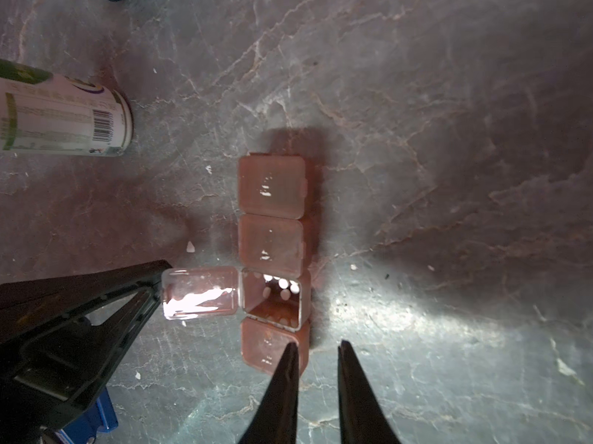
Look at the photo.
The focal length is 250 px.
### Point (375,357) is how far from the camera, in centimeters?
Depth: 13.7 centimeters.

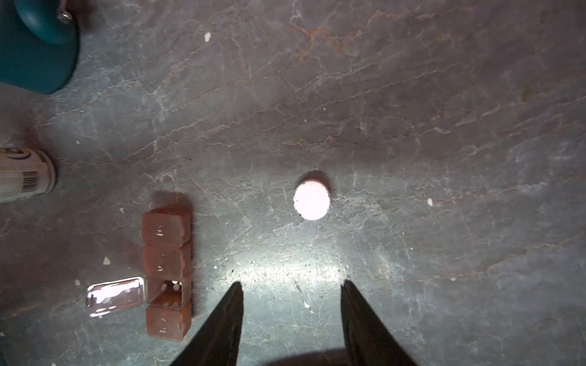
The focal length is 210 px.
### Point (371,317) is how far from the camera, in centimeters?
Depth: 7.4 centimeters.

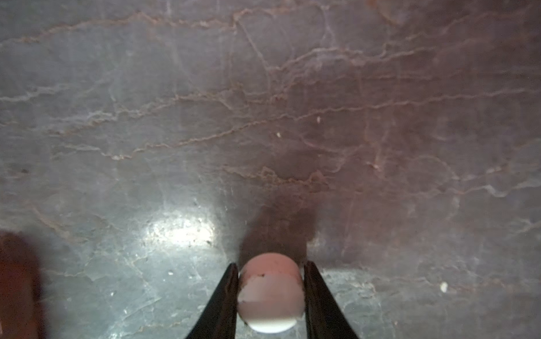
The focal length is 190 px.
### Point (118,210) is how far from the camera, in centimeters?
Depth: 9.2 centimeters.

